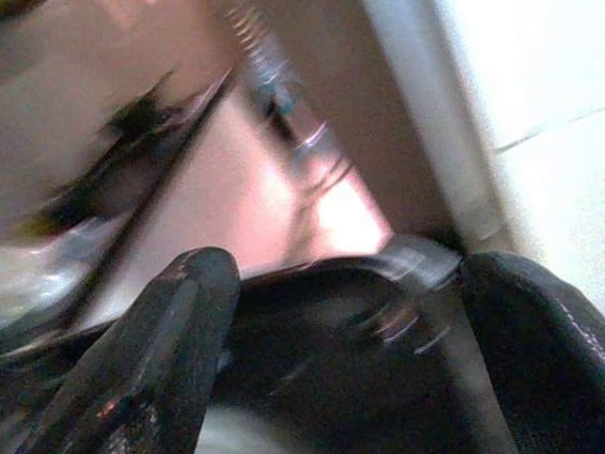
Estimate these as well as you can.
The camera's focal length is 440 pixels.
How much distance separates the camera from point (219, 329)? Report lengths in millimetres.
87 mm
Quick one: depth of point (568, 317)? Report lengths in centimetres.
6.8 cm
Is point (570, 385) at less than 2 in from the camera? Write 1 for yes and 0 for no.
0
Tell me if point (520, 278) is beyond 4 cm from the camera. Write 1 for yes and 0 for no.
1
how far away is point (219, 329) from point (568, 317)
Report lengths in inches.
2.4 in
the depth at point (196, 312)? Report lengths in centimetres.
7.5 cm
